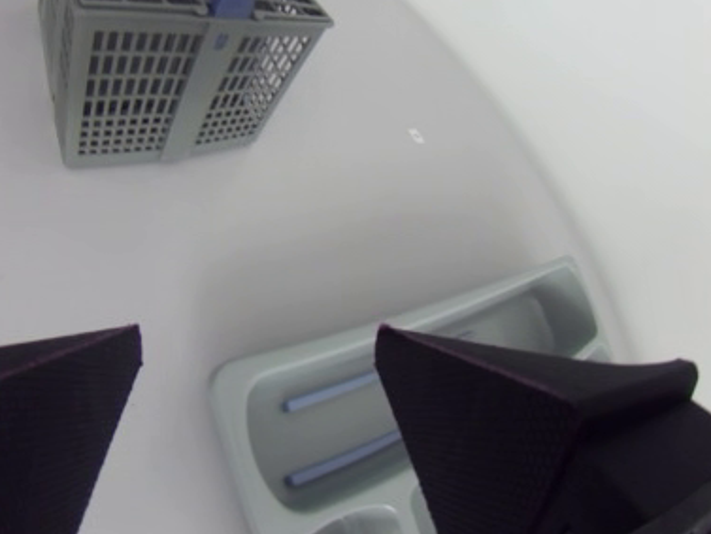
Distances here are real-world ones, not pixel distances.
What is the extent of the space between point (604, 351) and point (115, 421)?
16.16 inches

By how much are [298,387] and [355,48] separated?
41.5 cm

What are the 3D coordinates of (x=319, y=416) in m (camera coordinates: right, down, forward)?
(-0.018, 0.087, 0.241)

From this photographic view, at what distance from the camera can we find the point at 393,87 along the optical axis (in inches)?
18.60

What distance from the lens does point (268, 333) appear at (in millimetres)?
247

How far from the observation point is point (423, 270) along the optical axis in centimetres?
34.8

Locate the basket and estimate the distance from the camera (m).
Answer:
(172, 38), 0.171 m

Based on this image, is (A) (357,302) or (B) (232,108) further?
(A) (357,302)

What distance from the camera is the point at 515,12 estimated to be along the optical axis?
0.56 meters

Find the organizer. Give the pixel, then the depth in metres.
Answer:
[353, 425], 0.250 metres

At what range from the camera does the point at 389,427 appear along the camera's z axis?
0.26 meters

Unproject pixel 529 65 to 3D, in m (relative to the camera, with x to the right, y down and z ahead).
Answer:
(0.287, -0.300, 0.582)

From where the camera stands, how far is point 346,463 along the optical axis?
231 millimetres

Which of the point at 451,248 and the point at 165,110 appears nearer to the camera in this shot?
the point at 165,110

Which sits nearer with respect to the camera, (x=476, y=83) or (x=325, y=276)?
(x=325, y=276)

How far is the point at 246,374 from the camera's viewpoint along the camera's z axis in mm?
192

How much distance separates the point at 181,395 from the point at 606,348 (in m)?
0.37

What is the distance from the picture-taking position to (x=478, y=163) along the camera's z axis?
49.7 centimetres

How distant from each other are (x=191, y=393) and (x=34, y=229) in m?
0.13
